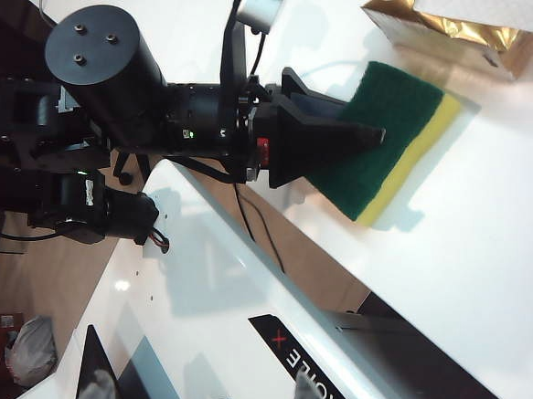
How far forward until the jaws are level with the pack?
0.200 metres
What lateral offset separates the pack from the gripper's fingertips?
right 0.117 metres
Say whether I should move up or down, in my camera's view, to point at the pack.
up
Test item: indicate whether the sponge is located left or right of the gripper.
right
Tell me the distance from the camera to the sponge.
0.281 metres
